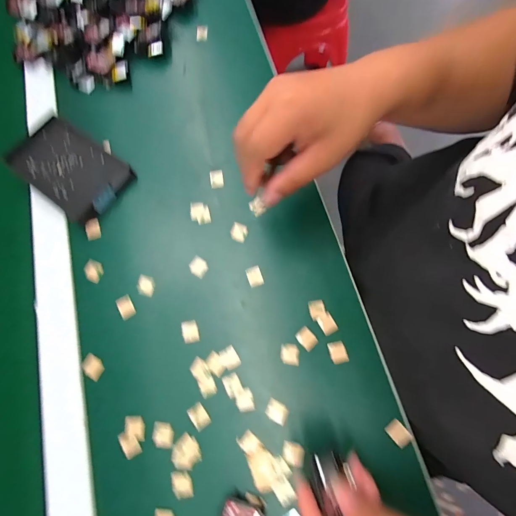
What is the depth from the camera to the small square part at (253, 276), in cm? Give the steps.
Edge pixels: (251, 267), (258, 286)
True span across the view ~ 2.2 cm
Span in the image = sqrt((258 - 251)**2 + (286 - 267)**2) = 20 px
Focal length ~ 310 px
Depth = focal length * true span / span in the image = 310 * 2.2 / 20 = 34.1 cm
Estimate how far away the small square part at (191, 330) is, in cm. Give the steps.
Edge pixels: (190, 320), (190, 343)
True span across the view ~ 2.4 cm
Span in the image = 343 - 320 = 23 px
Depth = focal length * true span / span in the image = 310 * 2.4 / 23 = 32.3 cm
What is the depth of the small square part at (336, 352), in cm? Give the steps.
Edge pixels: (334, 341), (341, 364)
True span across the view ~ 2.3 cm
Span in the image = sqrt((341 - 334)**2 + (364 - 341)**2) = 24 px
Depth = focal length * true span / span in the image = 310 * 2.3 / 24 = 29.7 cm
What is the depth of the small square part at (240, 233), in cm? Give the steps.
Edge pixels: (242, 224), (235, 241)
True span across the view ~ 2.1 cm
Span in the image = sqrt((242 - 235)**2 + (241 - 224)**2) = 18 px
Depth = focal length * true span / span in the image = 310 * 2.1 / 18 = 36.2 cm
